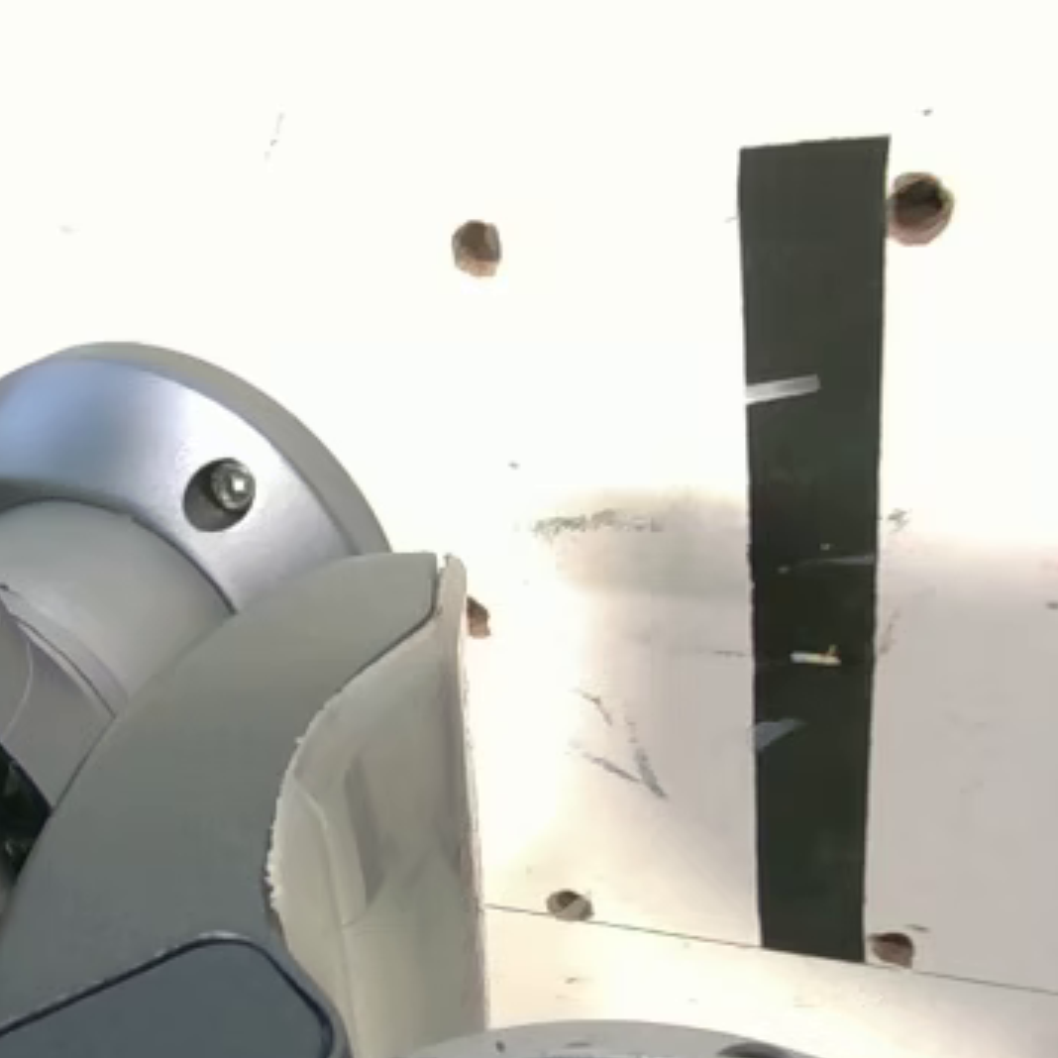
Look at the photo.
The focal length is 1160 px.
how wide the straight black tape strip near column 815, row 542 is?
Answer: approximately 20 mm
